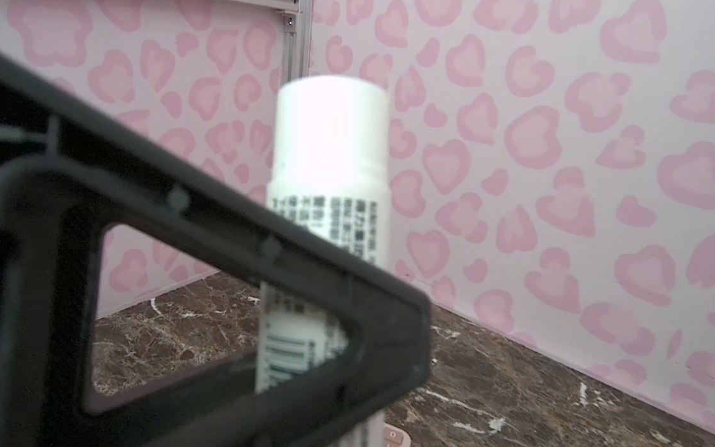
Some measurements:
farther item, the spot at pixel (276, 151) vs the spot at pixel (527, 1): The spot at pixel (527, 1)
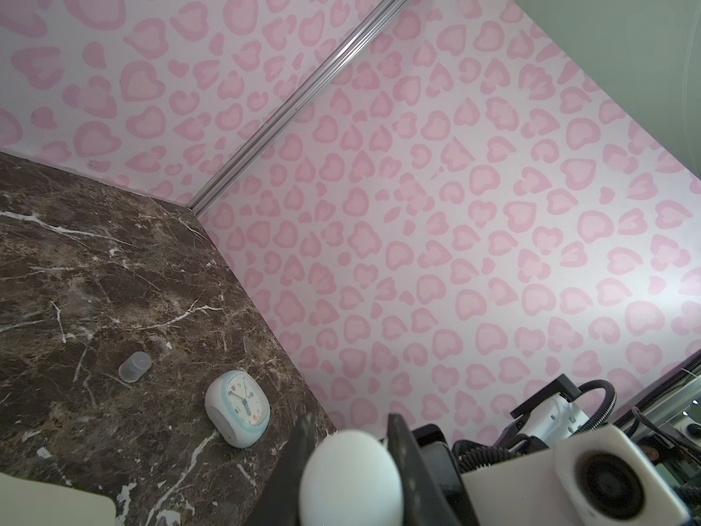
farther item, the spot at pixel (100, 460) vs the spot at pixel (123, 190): The spot at pixel (123, 190)
